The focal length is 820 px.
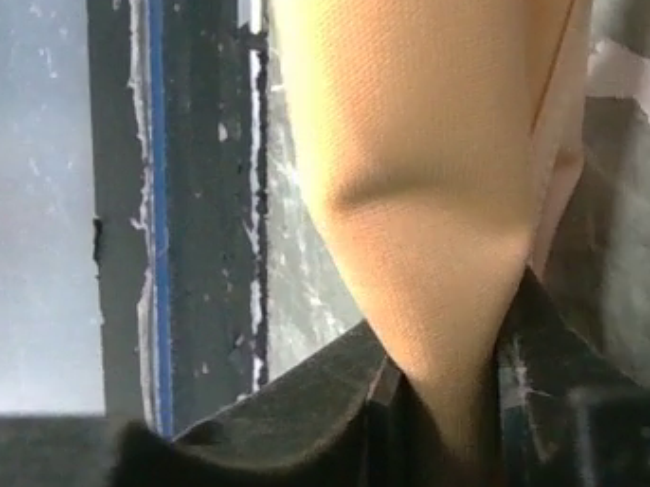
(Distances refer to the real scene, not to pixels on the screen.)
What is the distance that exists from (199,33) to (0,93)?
0.212m

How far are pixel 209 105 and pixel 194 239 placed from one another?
44 millimetres

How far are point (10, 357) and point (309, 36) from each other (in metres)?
0.431

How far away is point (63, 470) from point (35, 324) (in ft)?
1.353

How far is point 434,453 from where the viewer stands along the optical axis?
10.3 cm

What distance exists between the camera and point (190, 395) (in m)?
0.288

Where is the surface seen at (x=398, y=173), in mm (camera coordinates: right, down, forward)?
(8, -7, 85)

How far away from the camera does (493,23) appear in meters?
0.079

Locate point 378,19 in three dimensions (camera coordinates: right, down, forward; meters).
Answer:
(0.005, -0.021, 0.078)

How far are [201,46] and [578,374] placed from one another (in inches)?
7.43

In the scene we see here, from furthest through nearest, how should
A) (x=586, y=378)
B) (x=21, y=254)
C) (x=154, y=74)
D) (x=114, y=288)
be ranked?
(x=21, y=254)
(x=114, y=288)
(x=154, y=74)
(x=586, y=378)

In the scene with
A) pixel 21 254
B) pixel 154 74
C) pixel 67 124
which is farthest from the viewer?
pixel 21 254

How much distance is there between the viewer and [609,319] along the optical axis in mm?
139

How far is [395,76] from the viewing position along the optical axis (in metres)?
0.080

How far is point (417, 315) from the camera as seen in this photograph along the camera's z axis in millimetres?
94

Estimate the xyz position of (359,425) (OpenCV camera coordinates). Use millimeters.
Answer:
(4, 17, 79)

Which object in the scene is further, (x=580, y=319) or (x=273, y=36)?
(x=273, y=36)

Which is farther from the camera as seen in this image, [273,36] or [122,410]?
[122,410]

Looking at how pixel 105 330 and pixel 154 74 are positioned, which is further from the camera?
pixel 105 330

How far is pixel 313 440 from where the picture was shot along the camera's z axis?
0.241ft

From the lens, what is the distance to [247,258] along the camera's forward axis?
0.247 metres

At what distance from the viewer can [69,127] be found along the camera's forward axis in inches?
13.82
